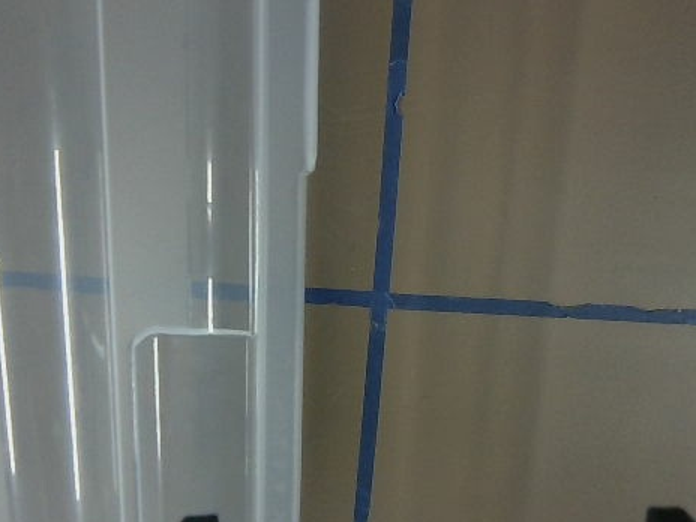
> Tell me the distance from the camera to point (534,365). Measure in millimeters.
428 mm.
> Estimate the camera's range to point (303,320). Measure in millimeters.
416 mm.
> Is point (524,456) less than 720 mm from the camera? Yes or no?
Yes.
> please estimate depth for point (431,248)
Measure in millimeters.
409 mm.
